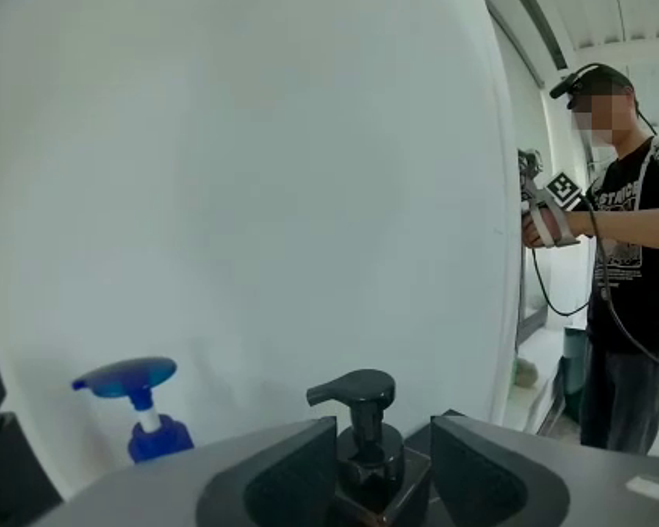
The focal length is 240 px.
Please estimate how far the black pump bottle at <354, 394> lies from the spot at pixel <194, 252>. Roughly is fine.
approx. 0.13 m
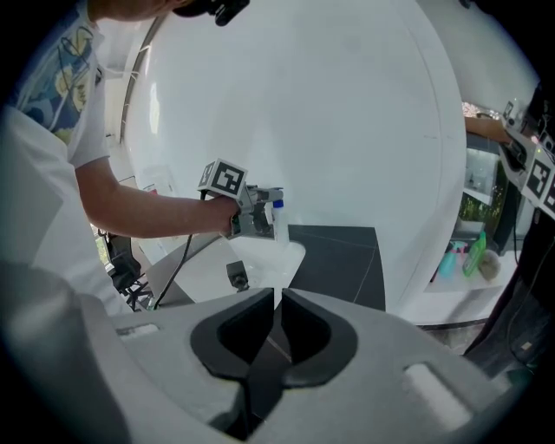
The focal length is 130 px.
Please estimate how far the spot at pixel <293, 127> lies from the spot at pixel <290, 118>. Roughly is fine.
approx. 0.03 m
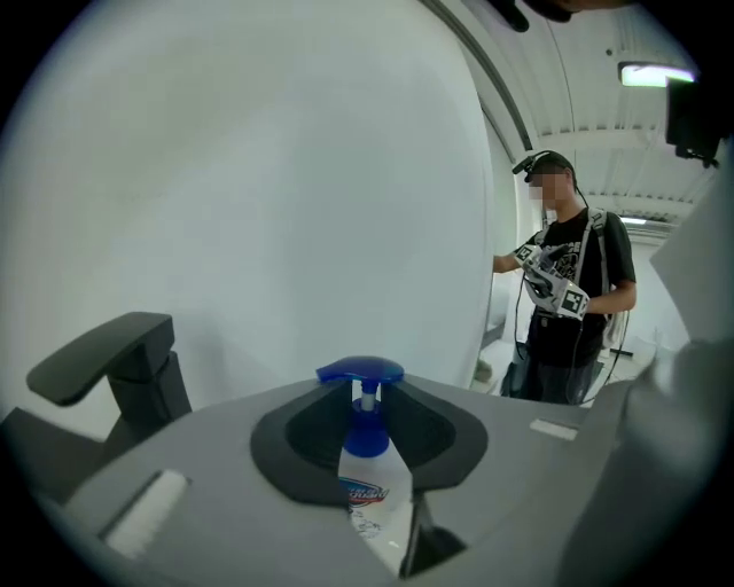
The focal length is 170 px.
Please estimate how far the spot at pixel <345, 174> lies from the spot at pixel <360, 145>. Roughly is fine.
approx. 0.06 m
